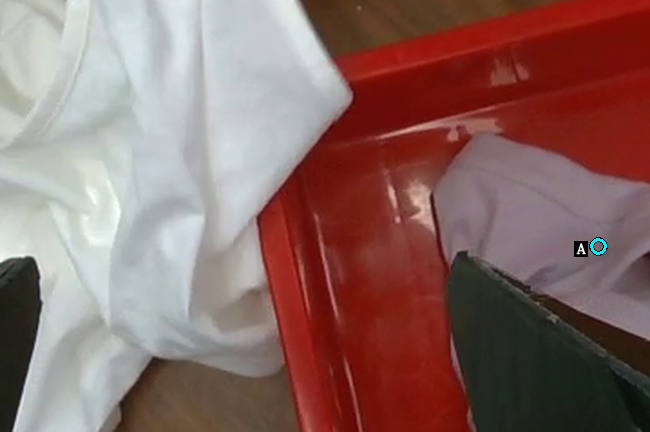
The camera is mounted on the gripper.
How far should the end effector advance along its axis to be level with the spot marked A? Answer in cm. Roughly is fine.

10

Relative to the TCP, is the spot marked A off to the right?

yep

